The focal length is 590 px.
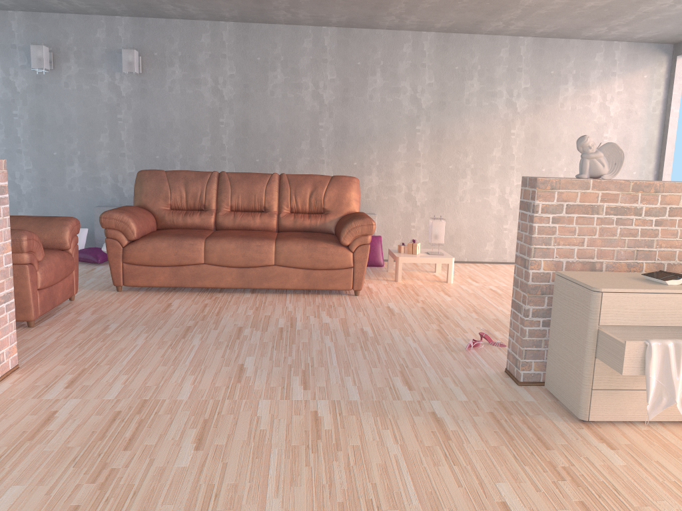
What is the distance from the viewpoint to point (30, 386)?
110 inches

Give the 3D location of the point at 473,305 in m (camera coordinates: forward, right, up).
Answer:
(4.71, 1.06, -0.40)

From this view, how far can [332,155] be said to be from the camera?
638 centimetres

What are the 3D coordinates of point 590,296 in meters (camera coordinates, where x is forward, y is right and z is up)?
(2.52, 1.07, -0.18)

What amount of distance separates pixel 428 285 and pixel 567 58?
3060 mm

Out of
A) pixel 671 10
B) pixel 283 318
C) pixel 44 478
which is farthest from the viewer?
pixel 671 10

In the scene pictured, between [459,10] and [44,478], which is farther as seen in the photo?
[459,10]

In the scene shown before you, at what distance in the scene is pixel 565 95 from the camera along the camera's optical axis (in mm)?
6444

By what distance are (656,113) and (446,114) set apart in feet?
7.73

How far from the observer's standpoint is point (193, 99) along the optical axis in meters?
6.19

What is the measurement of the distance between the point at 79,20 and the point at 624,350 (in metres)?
5.93

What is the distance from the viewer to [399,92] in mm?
6316

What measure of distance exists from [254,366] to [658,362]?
6.27ft

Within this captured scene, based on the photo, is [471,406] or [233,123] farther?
[233,123]

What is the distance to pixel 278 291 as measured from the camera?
16.2 ft

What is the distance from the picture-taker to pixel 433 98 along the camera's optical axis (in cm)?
635

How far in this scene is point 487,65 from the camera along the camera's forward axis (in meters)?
6.33

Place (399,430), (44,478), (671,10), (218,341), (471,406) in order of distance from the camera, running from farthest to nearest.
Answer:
(671,10)
(218,341)
(471,406)
(399,430)
(44,478)

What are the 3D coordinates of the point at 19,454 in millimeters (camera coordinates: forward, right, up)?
(2171, -1181, -733)

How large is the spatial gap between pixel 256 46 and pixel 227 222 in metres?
2.08

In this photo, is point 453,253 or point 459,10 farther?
point 453,253

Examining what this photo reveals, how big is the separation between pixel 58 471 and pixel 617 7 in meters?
5.32

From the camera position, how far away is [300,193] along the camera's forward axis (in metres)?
5.40
